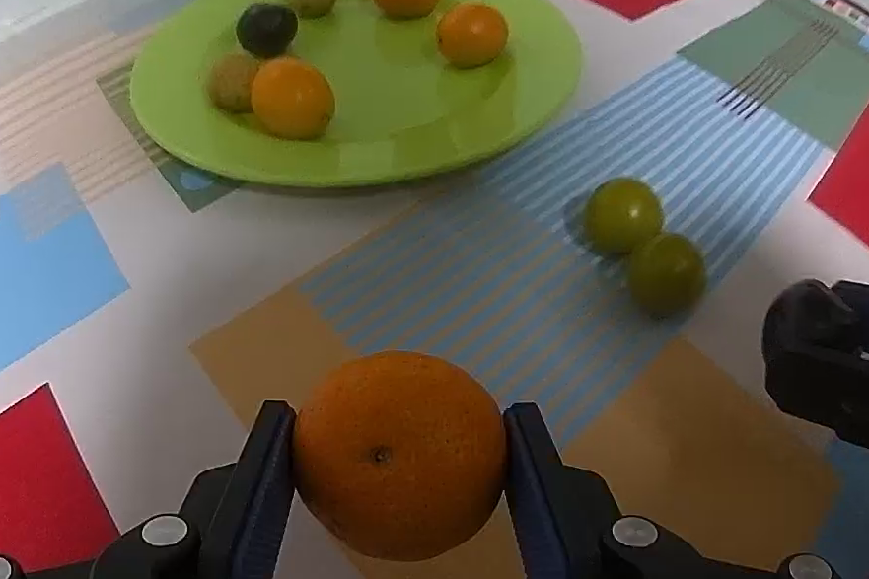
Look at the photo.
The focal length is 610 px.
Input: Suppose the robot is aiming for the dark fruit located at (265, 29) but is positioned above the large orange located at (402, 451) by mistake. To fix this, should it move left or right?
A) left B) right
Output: A
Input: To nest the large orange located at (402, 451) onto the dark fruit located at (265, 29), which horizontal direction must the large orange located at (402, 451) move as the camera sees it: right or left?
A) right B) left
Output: B
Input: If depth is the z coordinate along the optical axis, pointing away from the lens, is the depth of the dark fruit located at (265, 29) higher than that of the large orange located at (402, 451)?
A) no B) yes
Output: B
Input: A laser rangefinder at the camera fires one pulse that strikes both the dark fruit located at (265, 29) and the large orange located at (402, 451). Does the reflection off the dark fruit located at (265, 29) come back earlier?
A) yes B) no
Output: B
